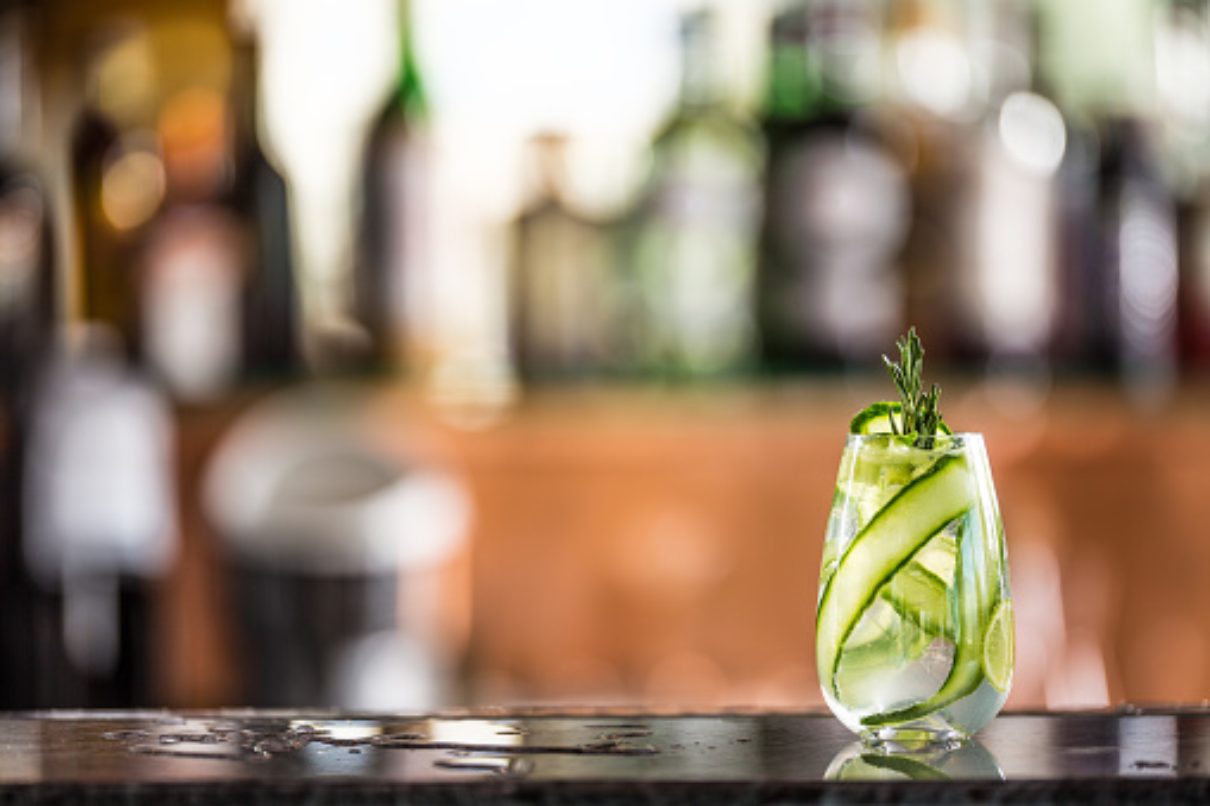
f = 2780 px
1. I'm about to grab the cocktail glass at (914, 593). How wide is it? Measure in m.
0.073
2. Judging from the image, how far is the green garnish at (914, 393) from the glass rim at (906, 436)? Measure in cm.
3.6
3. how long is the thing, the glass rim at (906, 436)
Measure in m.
0.053
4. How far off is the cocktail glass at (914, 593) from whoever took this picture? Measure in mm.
1067
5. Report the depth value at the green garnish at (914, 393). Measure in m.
1.119
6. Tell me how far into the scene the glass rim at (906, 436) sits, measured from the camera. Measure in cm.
108.8
